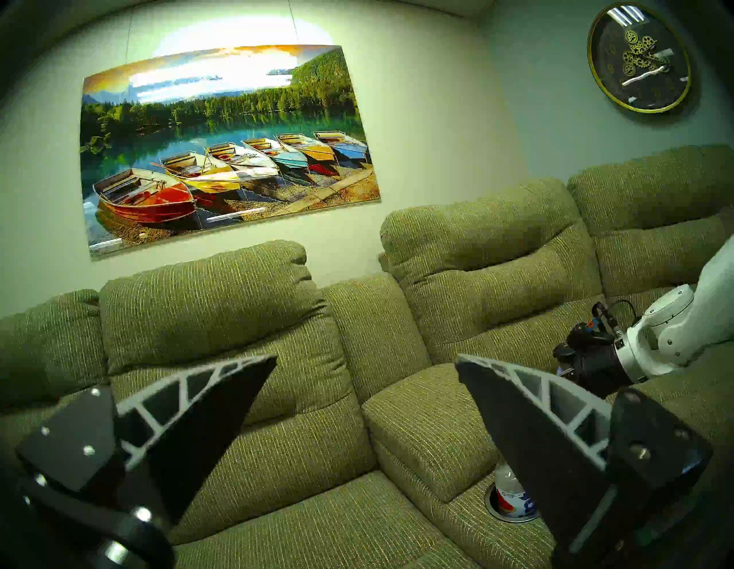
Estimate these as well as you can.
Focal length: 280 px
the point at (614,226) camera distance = 0.834 m.
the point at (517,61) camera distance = 1.478 m.
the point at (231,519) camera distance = 0.516 m.
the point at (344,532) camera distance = 0.448 m.
